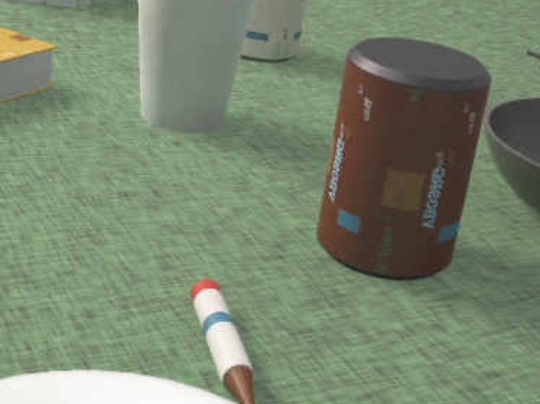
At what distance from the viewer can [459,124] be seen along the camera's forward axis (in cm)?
53.0

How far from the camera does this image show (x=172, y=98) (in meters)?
0.698

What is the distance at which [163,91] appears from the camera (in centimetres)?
69.7

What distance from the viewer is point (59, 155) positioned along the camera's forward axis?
649mm

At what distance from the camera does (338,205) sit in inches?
22.04

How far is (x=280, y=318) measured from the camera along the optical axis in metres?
0.514
